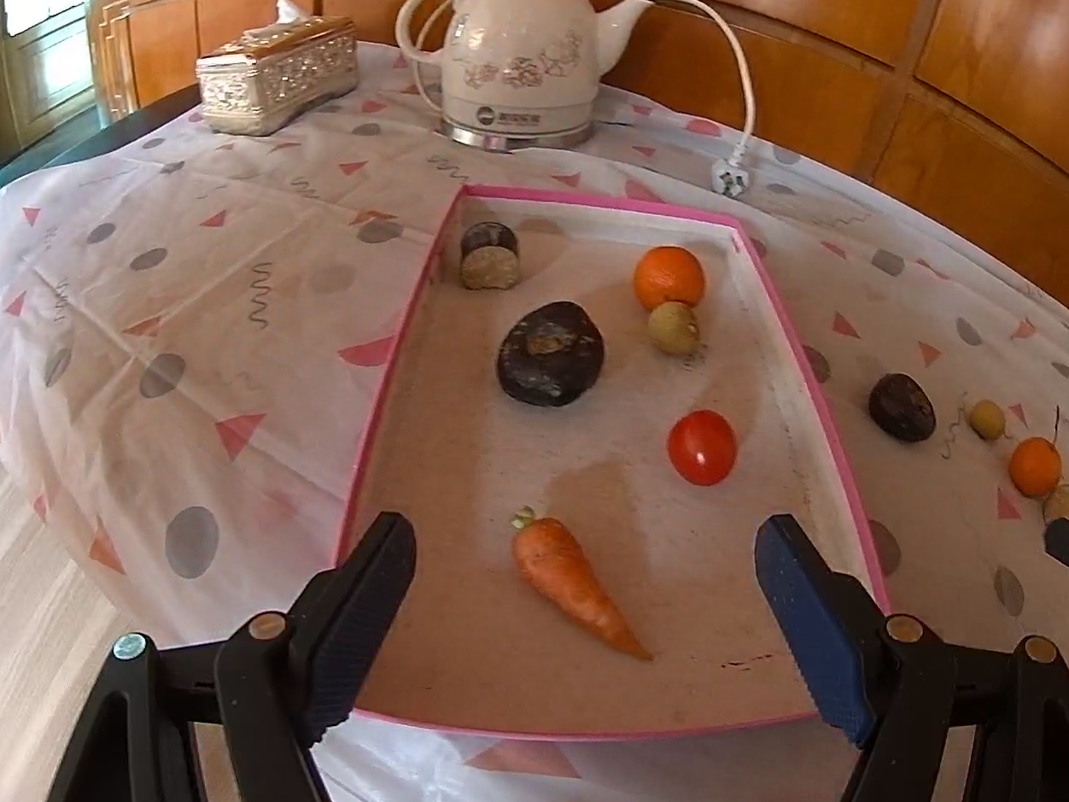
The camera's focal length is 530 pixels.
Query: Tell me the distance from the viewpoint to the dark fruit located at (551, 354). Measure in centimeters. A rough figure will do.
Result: About 22 centimeters.
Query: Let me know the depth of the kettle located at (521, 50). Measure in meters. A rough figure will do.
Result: About 0.37 meters.
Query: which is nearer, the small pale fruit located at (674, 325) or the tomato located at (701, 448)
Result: The tomato.
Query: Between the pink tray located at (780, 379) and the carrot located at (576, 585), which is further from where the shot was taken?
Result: The pink tray.
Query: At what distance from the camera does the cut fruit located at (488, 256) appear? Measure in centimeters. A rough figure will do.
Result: About 27 centimeters.
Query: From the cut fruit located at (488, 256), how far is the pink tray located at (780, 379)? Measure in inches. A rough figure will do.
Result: About 7 inches.
